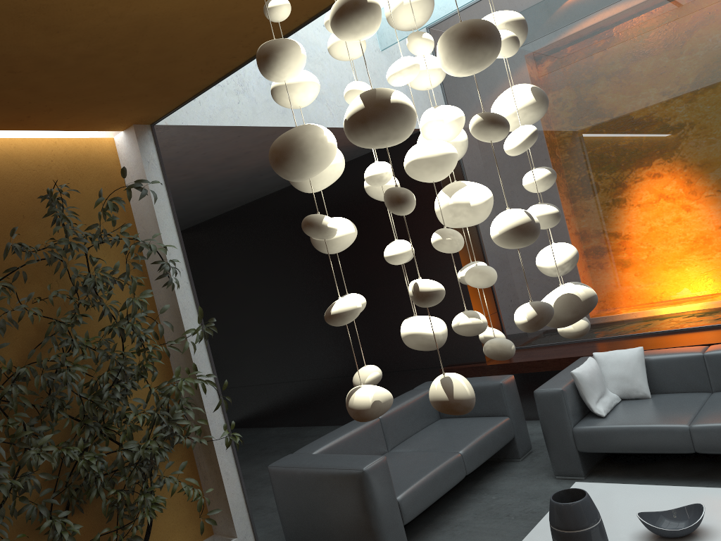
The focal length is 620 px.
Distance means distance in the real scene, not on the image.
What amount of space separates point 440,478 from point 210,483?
1495mm

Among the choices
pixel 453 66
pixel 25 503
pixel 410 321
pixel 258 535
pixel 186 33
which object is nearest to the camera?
pixel 453 66

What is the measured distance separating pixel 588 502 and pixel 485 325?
2.09 meters

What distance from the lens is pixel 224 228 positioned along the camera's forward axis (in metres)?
8.51

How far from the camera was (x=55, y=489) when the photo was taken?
3.34 metres

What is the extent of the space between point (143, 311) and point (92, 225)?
0.56m

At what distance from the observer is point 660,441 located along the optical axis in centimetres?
396

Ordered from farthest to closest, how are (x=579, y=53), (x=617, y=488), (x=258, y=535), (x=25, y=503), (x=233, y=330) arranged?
1. (x=233, y=330)
2. (x=579, y=53)
3. (x=258, y=535)
4. (x=617, y=488)
5. (x=25, y=503)

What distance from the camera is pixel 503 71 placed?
610cm

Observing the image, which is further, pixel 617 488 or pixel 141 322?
pixel 617 488

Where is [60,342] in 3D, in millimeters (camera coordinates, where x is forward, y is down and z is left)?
(3273, 378, 1570)

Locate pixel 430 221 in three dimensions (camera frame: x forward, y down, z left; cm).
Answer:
(635, -50, -71)

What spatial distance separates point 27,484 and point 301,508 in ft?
5.66

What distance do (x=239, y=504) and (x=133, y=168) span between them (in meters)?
2.18

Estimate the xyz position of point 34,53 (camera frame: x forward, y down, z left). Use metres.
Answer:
(2.58, -0.90, 1.35)

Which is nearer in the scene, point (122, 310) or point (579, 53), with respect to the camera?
point (122, 310)

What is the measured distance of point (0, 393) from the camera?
10.1 ft

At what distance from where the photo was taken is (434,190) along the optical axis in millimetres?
6261

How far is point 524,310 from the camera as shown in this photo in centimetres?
126

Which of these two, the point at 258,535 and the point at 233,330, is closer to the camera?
the point at 258,535

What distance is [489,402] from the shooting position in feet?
16.7

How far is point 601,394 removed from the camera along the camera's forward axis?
445 centimetres

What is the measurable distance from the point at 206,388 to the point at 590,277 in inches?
149
